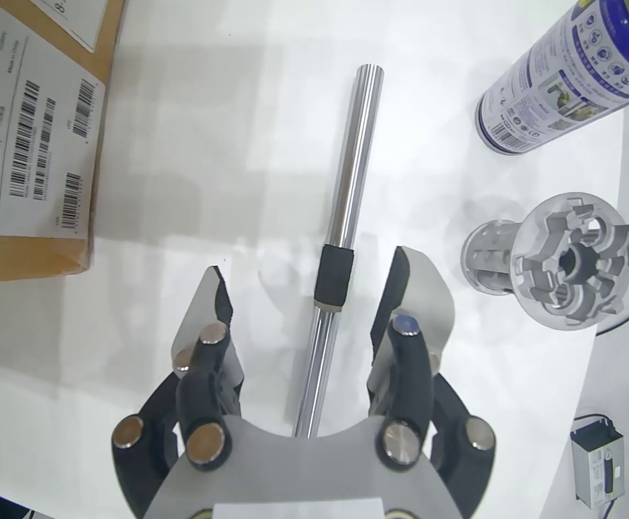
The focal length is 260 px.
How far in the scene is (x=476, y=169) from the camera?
0.160 meters

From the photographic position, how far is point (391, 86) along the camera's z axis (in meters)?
0.159

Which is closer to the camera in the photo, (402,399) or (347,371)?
(402,399)

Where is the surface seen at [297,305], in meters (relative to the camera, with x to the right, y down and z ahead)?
(-0.013, 0.033, 0.174)

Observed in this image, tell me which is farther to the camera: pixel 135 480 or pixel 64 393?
pixel 64 393

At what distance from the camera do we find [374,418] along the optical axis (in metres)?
0.068

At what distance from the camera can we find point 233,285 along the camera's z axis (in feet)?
0.571

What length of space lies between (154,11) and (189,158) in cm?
10.5

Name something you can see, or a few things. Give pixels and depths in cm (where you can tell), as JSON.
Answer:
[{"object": "spray can", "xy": [563, 58], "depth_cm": 9.3}, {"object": "black band", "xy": [334, 282]}, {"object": "metal rod", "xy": [351, 184]}]

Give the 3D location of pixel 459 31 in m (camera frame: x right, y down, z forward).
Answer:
(0.092, -0.144, 0.154)

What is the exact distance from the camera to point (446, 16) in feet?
0.505

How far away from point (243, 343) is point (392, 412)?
0.432 ft

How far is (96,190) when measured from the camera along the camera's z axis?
17.1 cm

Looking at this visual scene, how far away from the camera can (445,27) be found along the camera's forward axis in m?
0.155

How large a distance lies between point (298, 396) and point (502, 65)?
0.256 m

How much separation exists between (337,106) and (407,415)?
0.165m

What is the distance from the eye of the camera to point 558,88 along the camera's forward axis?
10.1 cm
